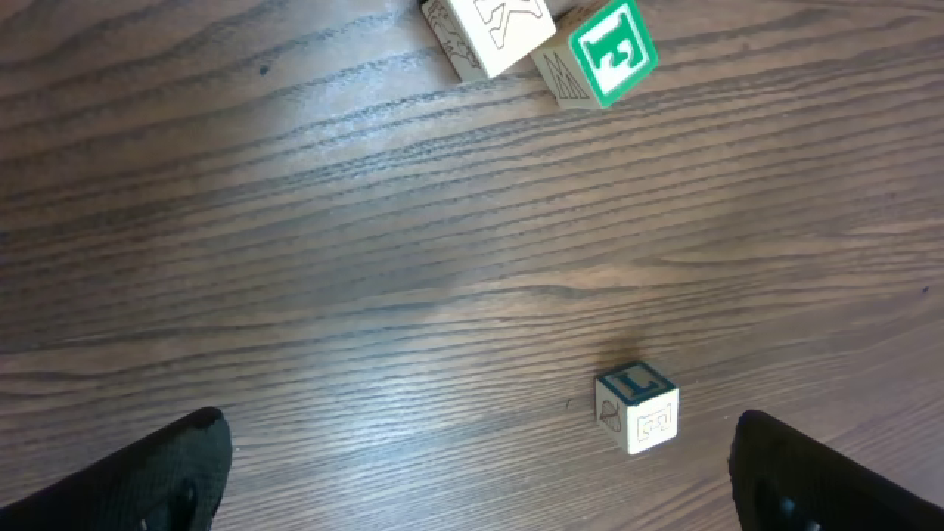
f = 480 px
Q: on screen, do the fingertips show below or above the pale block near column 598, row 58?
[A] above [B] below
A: B
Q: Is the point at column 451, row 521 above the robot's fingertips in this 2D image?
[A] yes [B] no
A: B
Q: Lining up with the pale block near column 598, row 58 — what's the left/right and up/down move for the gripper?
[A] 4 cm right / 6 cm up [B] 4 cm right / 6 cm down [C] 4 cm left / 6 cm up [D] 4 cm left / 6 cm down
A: A
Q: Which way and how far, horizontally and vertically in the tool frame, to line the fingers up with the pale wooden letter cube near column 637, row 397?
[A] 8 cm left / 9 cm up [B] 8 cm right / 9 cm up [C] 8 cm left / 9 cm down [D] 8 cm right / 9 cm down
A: D
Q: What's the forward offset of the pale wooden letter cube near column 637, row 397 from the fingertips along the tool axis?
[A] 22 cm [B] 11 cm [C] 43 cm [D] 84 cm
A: B
